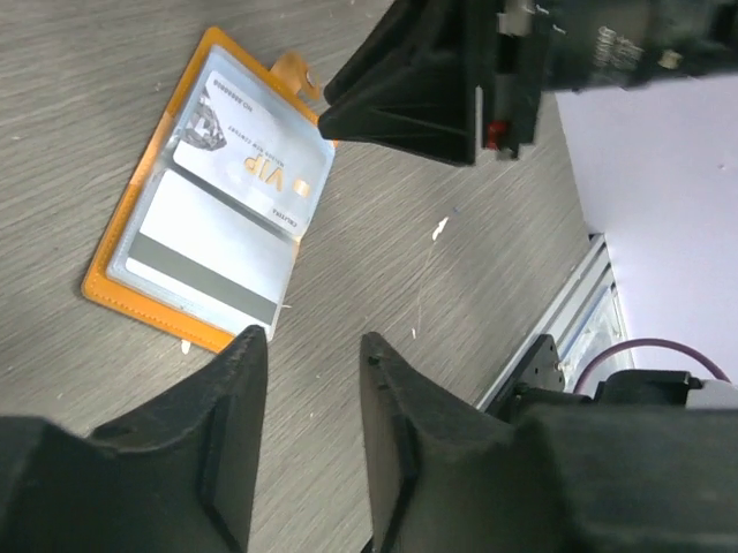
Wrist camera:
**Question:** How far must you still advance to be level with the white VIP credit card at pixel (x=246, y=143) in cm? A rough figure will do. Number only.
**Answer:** 14

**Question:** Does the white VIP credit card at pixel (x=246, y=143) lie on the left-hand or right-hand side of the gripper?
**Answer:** left

